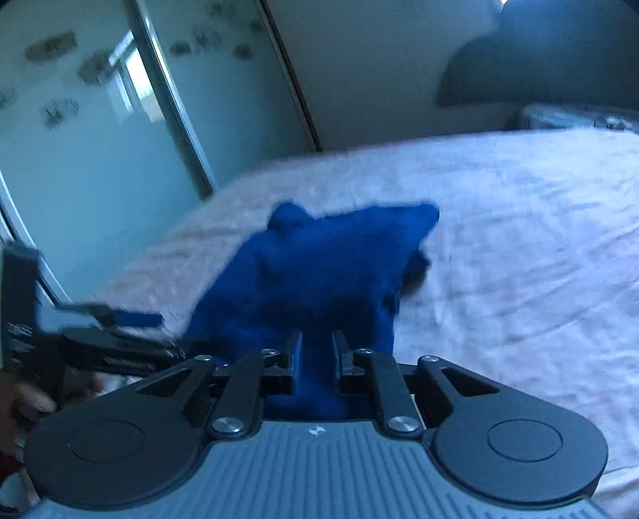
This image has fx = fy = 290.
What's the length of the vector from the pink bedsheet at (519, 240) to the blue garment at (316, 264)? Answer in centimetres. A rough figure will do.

20 centimeters

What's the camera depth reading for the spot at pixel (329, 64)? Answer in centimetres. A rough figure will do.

134 centimeters

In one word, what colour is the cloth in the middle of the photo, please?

Blue

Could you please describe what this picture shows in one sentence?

A gripper faces a piece of blue fabric at a bed covered with a pale sheet, with another gripper at the left and glossy sliding panels behind.

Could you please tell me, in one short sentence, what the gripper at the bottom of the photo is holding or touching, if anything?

The gripper's jaws are open and appear to be holding nothing, with a piece of cloth just beyond them.

